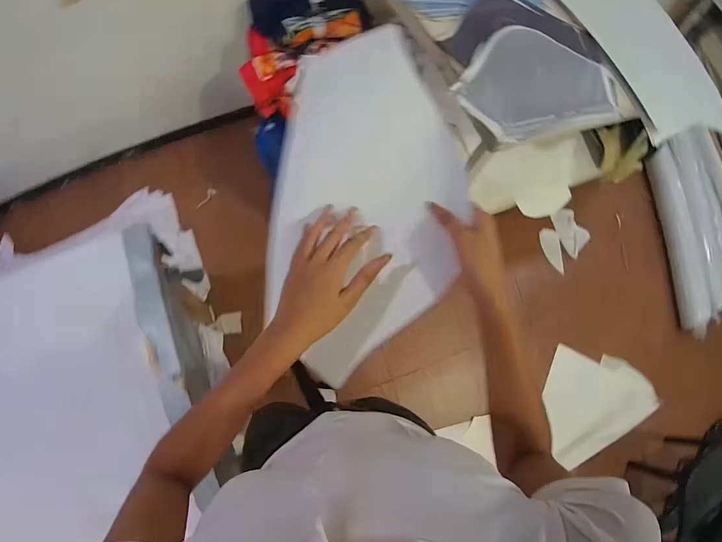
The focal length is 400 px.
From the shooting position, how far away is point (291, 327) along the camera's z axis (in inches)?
15.01

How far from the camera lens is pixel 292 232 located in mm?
476

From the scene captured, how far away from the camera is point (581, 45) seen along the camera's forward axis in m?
0.799

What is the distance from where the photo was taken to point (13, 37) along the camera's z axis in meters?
0.774

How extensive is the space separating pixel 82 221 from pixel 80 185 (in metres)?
0.172

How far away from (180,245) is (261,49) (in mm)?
776

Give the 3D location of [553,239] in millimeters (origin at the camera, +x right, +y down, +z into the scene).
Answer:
(836, -121, 1582)

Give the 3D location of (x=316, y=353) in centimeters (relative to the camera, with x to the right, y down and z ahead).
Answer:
(-5.4, 10.3, 49.4)

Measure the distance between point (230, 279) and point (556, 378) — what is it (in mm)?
1315

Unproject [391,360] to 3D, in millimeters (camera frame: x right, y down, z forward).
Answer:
(110, 303, 1342)

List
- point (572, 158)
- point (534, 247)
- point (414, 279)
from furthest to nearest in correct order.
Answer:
point (534, 247)
point (572, 158)
point (414, 279)

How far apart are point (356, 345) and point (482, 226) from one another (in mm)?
201

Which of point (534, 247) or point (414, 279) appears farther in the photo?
point (534, 247)

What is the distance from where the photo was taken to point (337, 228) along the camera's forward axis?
434 millimetres

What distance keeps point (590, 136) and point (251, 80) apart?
1218 millimetres

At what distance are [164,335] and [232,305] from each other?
2.333 ft

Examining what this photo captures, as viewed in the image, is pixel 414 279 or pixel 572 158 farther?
pixel 572 158

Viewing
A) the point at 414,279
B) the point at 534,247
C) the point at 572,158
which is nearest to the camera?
the point at 414,279

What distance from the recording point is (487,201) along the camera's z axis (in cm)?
117.5

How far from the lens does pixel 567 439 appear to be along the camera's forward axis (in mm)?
1398

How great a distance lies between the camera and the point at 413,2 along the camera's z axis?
0.765 meters

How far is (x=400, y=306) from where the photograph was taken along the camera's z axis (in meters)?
0.456
